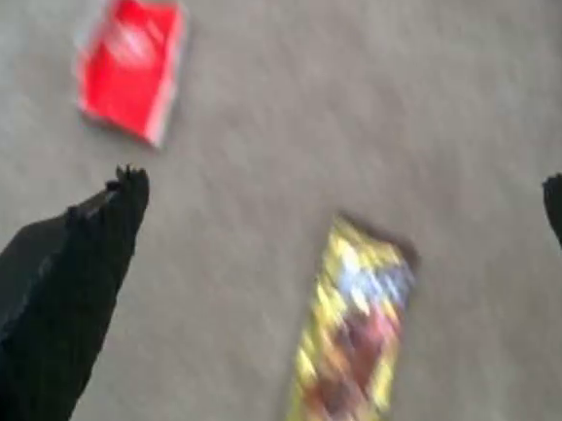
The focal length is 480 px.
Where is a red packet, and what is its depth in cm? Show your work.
Pixel: (129, 62)
Opposite edges: (114, 122), (147, 3)
Apparent size = sqrt((147 - 114)^2 + (122 - 3)^2) = 123 px
Actual size: about 11.9 cm
Distance = focal length * actual size / apparent size = 480 * 11.9 / 123 = 46.4 cm
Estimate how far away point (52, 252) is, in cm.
8.5
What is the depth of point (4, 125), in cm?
44.2
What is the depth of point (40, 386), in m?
0.077
